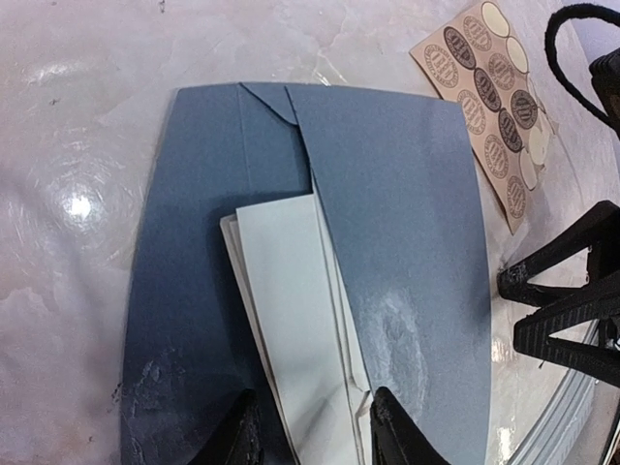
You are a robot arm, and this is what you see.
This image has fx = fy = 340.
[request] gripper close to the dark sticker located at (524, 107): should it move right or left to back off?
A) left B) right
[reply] A
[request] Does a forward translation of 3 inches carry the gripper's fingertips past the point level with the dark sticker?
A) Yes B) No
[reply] B
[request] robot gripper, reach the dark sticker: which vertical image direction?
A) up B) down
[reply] A
